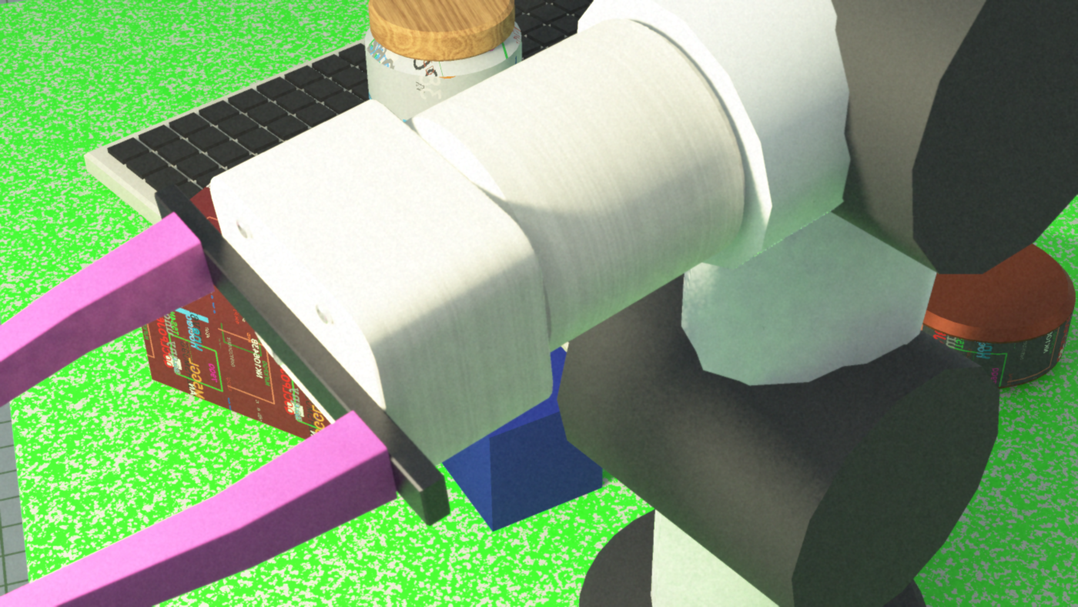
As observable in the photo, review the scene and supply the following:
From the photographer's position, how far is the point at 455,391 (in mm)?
356

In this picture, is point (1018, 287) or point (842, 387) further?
point (1018, 287)

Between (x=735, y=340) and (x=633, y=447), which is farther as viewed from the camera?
(x=633, y=447)

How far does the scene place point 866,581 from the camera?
0.527 meters

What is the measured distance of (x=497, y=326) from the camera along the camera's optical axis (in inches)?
13.85

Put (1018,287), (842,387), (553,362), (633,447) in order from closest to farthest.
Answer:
(842,387) → (633,447) → (553,362) → (1018,287)

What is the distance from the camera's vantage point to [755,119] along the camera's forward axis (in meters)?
0.376

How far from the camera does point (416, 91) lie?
29.91 inches

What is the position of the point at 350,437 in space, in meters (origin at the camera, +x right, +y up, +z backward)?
(-0.038, -0.027, -0.336)

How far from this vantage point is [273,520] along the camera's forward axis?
1.075ft

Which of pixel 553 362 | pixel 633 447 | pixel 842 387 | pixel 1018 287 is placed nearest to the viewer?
pixel 842 387

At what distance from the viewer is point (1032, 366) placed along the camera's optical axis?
743 mm

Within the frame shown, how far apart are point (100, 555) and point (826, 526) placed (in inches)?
9.37

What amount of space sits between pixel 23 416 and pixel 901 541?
0.406m

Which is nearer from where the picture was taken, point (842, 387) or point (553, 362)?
point (842, 387)

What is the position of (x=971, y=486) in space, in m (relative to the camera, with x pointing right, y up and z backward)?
(0.142, -0.060, -0.546)

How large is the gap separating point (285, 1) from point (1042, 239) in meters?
0.490

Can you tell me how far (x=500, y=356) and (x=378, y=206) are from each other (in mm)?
41

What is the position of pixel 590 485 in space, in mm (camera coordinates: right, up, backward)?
(22, -77, -699)

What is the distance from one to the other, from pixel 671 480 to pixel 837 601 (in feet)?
0.210

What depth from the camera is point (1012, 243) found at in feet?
1.407

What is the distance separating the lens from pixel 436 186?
0.359m

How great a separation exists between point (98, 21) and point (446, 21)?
0.364 m
